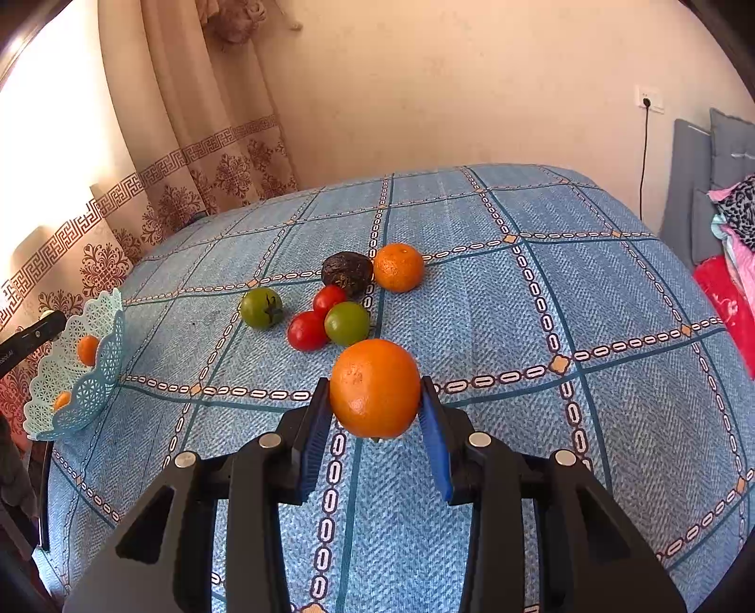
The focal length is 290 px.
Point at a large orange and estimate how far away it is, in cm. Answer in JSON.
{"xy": [374, 387], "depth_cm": 10.1}
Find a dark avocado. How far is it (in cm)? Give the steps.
Location: (348, 272)
Endpoints: (326, 258), (368, 285)
Span in the image = √((368 − 326)² + (285 − 258)²) = 50 px
Real span ≈ 3.8 cm
Distance from the camera = focal length × real span / span in the image = 290 × 3.8 / 50 = 22.0 cm
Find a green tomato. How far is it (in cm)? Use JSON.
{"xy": [261, 307], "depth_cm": 20.9}
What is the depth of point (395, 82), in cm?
76.6
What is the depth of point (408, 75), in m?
0.742
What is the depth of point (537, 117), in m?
0.736
